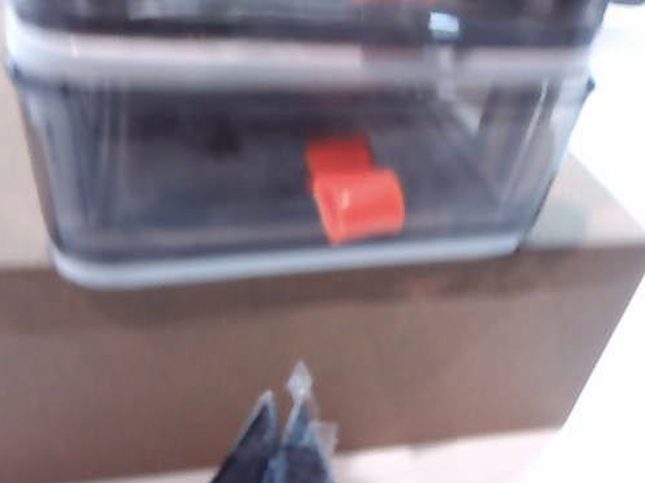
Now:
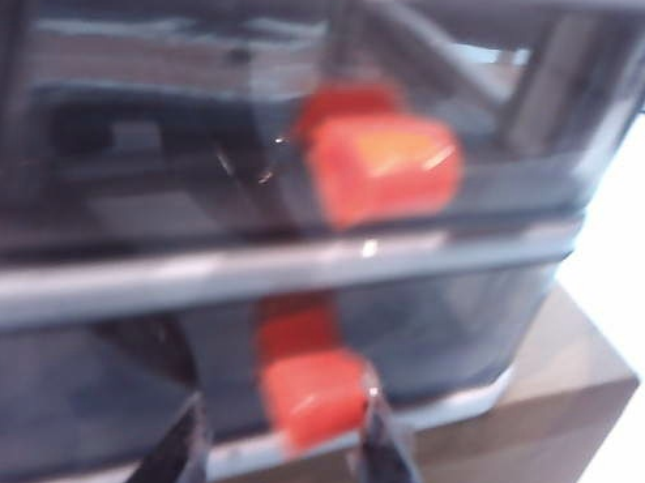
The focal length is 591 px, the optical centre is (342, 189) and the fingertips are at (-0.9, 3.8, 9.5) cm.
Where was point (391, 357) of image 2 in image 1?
[423, 183]
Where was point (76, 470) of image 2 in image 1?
[162, 255]
